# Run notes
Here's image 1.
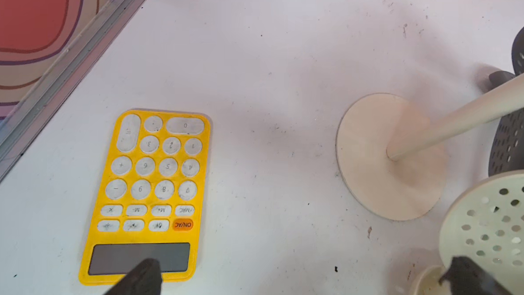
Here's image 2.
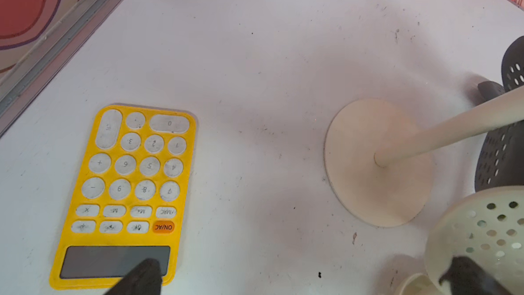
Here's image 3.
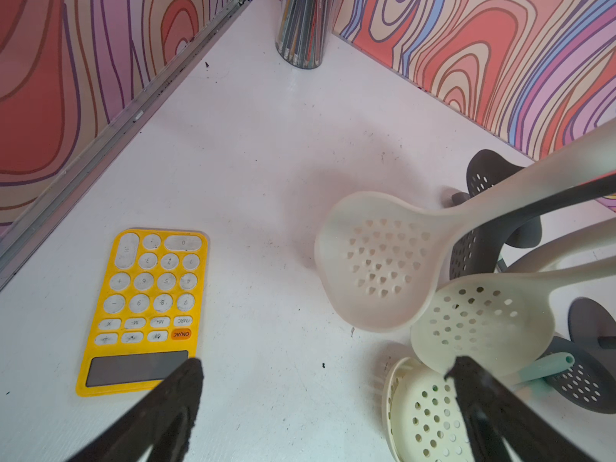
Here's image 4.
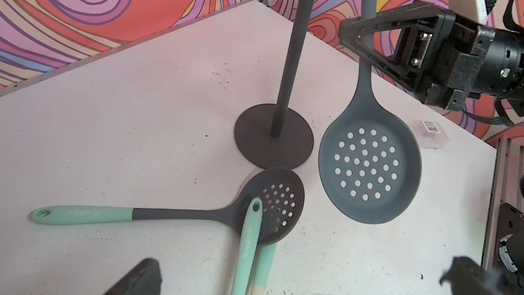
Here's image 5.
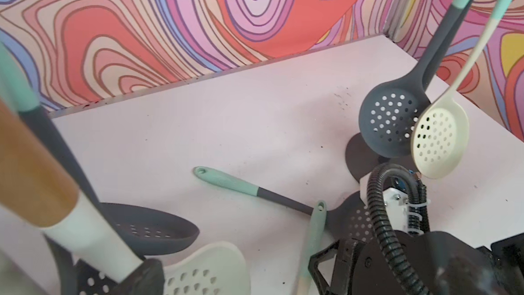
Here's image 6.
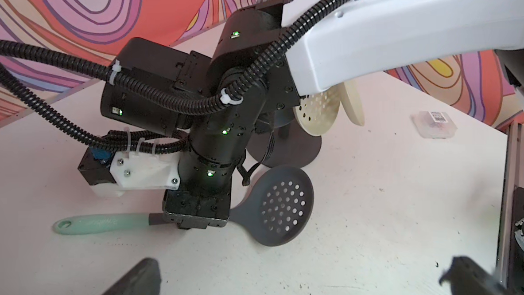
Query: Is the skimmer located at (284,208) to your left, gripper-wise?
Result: Yes
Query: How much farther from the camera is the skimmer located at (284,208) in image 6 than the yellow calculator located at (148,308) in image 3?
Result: 6.4 inches
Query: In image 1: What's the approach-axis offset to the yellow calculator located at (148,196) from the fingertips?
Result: 5.4 inches
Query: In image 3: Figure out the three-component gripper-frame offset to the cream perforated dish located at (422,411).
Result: Right 3.8 inches, then down 7.1 inches, then forward 3.5 inches
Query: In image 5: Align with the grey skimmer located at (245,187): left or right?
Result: Left
